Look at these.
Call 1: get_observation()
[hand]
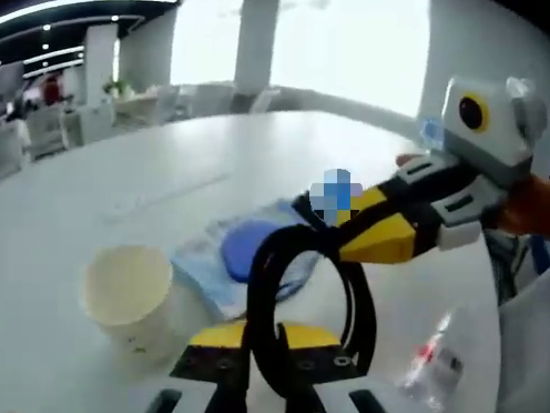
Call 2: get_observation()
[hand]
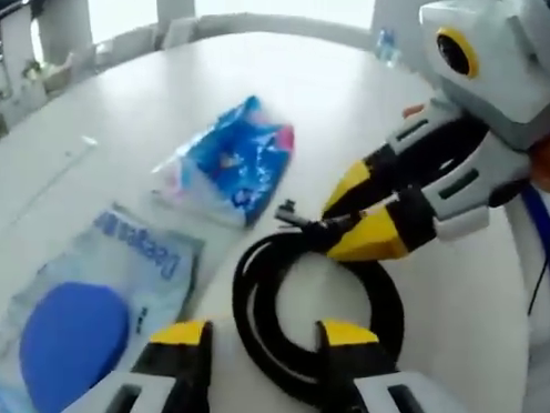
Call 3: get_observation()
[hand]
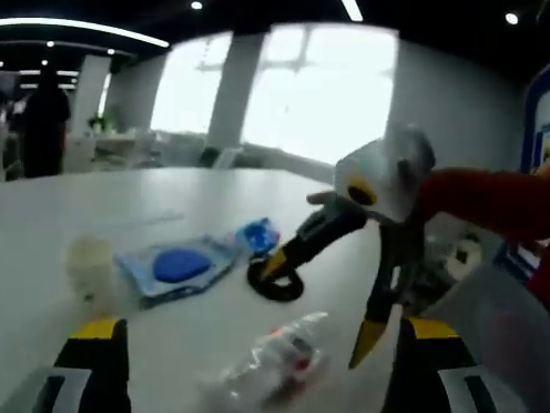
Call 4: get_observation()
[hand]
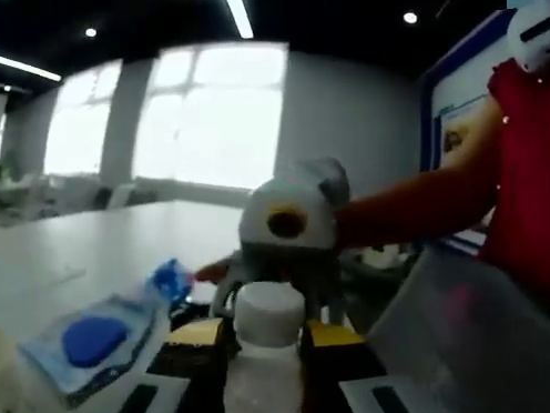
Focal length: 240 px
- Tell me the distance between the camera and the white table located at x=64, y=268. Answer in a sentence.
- The camera sees the white table located at x=64, y=268 at a depth of 36 centimetres.
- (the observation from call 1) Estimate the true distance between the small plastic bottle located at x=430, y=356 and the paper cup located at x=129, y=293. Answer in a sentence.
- As the crow flies, the small plastic bottle located at x=430, y=356 to the paper cup located at x=129, y=293 is 22 centimetres.
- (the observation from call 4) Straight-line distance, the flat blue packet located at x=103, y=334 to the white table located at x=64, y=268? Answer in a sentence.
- As the crow flies, the flat blue packet located at x=103, y=334 to the white table located at x=64, y=268 is 29 centimetres.
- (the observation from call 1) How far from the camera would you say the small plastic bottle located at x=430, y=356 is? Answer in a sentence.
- The camera sees the small plastic bottle located at x=430, y=356 at a depth of 12 centimetres.
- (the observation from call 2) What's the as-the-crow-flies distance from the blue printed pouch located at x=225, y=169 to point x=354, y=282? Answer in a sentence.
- The segment joining the blue printed pouch located at x=225, y=169 and point x=354, y=282 has a length of 13 centimetres.
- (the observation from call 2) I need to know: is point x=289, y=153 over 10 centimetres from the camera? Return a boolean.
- true
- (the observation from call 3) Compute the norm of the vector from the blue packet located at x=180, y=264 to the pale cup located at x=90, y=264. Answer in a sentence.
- Measured point to point, the blue packet located at x=180, y=264 and the pale cup located at x=90, y=264 are 18 centimetres apart.
